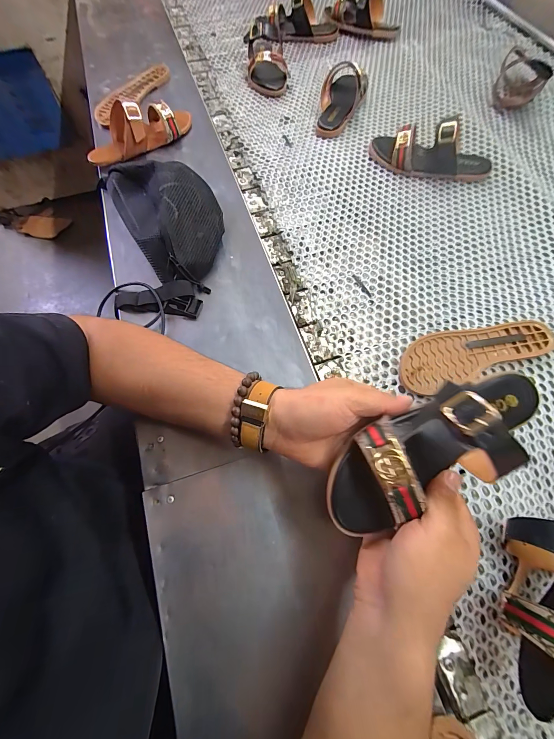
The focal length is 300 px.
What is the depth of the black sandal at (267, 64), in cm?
73.0
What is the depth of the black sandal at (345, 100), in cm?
65.2
